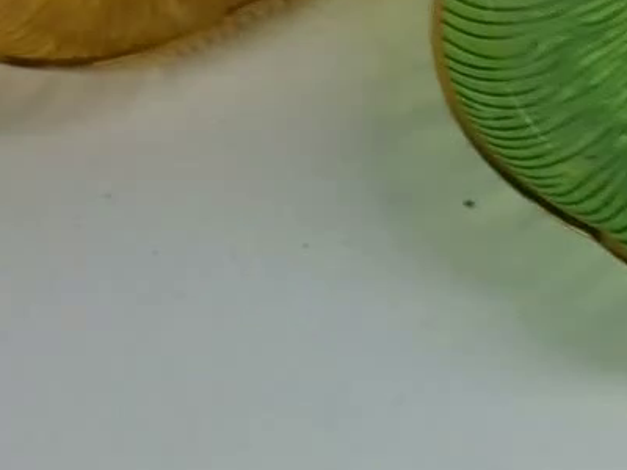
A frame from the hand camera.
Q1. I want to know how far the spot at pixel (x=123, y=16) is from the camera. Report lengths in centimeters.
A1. Depth: 48.7 cm.

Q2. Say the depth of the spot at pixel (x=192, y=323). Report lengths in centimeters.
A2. Maybe 45.4 cm.

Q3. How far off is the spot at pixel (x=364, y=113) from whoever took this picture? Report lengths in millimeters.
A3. It's about 459 mm away.

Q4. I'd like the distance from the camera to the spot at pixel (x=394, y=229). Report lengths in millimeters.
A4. I'd say 435 mm.

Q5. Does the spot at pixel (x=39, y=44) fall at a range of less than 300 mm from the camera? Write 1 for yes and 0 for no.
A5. 0

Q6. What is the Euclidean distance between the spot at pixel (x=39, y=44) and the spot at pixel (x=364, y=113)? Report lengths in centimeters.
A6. Looks like 11.0 cm.

